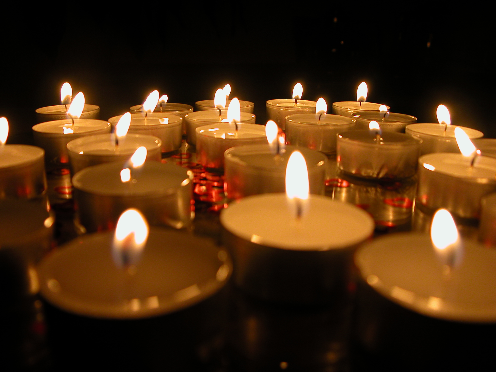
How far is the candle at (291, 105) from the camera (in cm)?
33.0
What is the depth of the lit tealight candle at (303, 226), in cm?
12.8
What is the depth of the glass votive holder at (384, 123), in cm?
30.1
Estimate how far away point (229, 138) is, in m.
0.243
